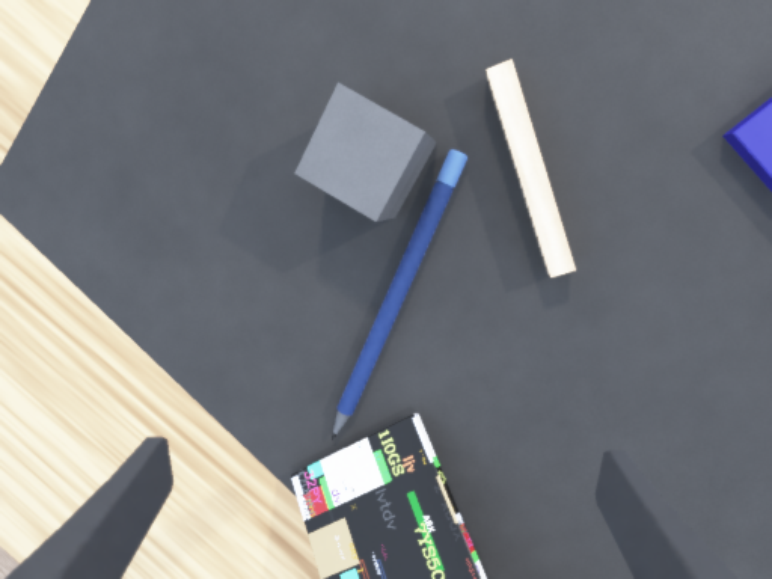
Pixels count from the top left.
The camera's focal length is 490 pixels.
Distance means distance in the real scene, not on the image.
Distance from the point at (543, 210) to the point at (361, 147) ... 0.072m
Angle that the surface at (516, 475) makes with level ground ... 0°
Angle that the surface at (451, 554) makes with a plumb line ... 63°
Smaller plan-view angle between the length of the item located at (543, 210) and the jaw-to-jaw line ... 69°
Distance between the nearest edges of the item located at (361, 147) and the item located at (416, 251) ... 0.007m
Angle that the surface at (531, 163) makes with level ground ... 0°
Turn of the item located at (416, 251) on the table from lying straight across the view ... 67°
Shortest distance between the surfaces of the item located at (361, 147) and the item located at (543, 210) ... 0.026m
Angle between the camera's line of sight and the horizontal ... 74°
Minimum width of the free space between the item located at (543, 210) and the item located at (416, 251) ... 0.016m
